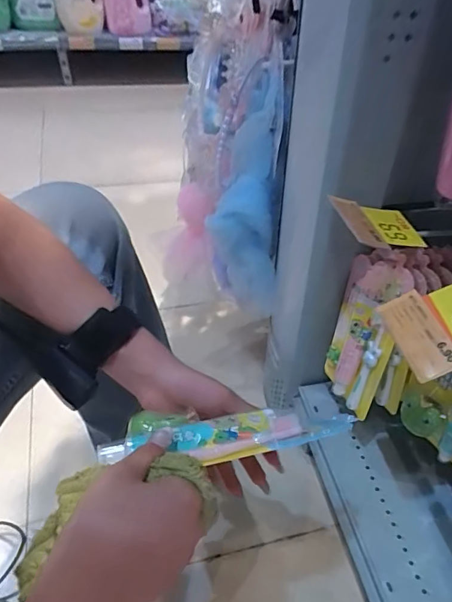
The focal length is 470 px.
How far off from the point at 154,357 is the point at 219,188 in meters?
0.411

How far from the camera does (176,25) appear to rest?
208.6cm

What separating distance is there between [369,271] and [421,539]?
342 millimetres

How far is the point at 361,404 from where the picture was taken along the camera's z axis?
56.9 cm

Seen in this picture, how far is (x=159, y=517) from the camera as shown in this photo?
0.249m

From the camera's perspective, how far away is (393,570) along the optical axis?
50.5 centimetres

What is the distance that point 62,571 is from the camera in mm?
210

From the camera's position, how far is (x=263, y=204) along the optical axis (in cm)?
69.4

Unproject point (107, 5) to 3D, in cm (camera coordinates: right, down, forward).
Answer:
(-42.0, -105.7, 198.9)

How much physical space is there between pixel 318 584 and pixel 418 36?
2.264 ft

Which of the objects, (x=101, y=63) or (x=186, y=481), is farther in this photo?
(x=101, y=63)

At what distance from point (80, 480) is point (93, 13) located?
208.3 cm

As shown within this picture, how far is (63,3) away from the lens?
1975mm

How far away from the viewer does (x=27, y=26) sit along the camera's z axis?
2.011 metres

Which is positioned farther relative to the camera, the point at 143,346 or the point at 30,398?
the point at 30,398

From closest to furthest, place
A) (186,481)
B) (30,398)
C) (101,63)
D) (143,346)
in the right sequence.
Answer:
1. (186,481)
2. (143,346)
3. (30,398)
4. (101,63)

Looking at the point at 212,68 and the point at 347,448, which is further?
the point at 212,68

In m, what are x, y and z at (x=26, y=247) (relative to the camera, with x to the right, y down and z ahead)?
(-0.163, -0.039, 0.419)

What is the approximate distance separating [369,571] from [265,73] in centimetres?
64.0

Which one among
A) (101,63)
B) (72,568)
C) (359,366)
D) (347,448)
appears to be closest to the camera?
(72,568)

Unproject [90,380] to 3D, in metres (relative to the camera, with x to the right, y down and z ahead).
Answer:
(-0.119, 0.074, 0.425)

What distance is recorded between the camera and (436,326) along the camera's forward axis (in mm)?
375

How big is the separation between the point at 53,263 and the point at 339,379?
0.363 metres
